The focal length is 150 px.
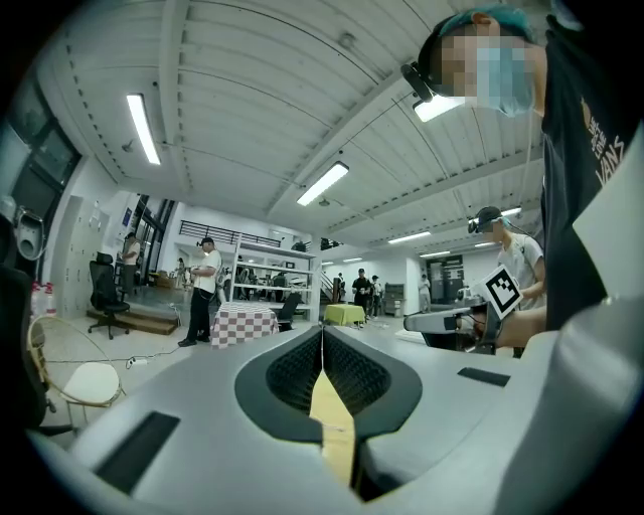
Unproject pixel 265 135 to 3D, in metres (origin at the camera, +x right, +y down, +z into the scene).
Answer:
(-0.764, -1.567, 1.640)

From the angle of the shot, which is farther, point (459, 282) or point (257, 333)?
point (459, 282)

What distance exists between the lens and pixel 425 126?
1314mm

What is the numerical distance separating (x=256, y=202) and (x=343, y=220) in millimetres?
2356

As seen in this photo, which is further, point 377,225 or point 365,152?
point 377,225

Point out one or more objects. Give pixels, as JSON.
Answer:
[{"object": "person", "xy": [206, 286]}]

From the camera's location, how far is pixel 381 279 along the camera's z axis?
5445mm

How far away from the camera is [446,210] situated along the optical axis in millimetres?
3079

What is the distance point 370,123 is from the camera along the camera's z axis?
1.431 metres

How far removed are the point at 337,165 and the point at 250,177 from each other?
5.665 feet

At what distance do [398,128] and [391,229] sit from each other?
3.388 metres

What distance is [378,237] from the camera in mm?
5202

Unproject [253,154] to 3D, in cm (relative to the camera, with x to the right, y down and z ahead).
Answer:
(-106.5, -151.5, 195.9)

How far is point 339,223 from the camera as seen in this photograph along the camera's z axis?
434.1 centimetres

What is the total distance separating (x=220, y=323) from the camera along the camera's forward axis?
126.8 cm

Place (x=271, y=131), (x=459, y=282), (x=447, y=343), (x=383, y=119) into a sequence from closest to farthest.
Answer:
(x=447, y=343), (x=383, y=119), (x=271, y=131), (x=459, y=282)

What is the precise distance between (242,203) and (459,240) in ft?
23.592

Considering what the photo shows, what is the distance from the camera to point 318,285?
3967 millimetres
